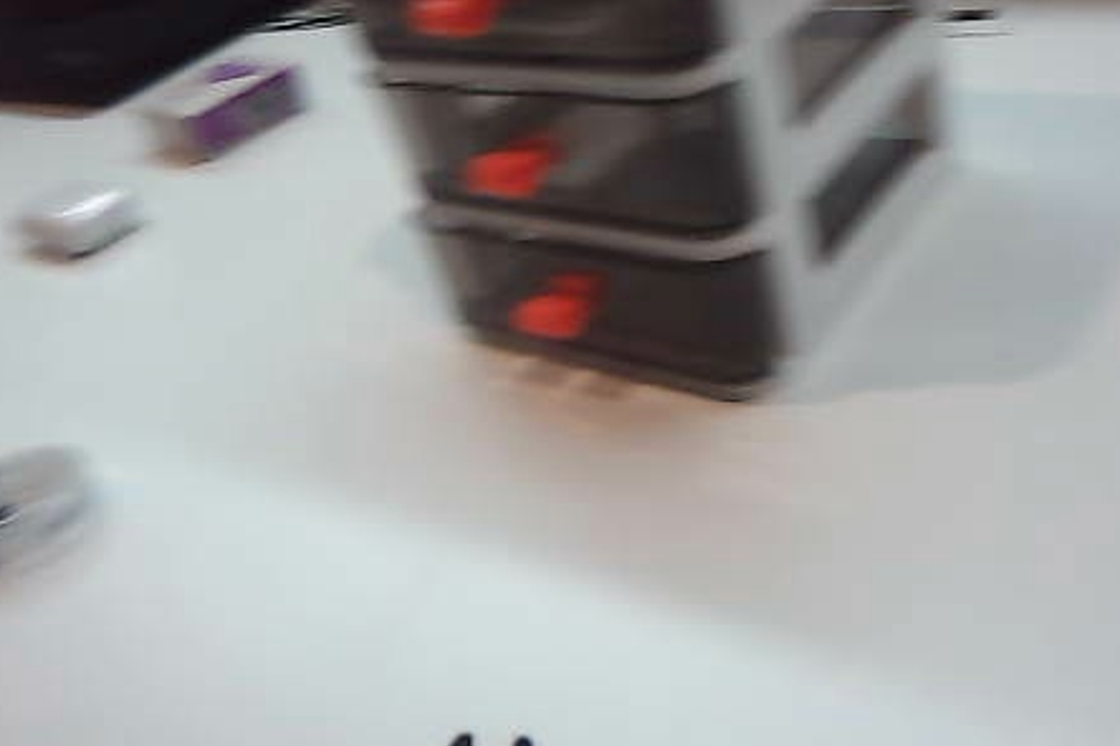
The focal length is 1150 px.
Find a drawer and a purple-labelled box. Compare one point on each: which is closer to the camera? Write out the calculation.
Drawer: at (658, 165), depth ≈ 31.1 cm
Purple-labelled box: at (238, 99), depth ≈ 60.9 cm
Compare the depths: 31.1 < 60.9
Closer to the camera: drawer
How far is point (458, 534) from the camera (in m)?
0.325
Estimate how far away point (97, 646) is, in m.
0.318
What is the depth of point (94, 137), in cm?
66.9
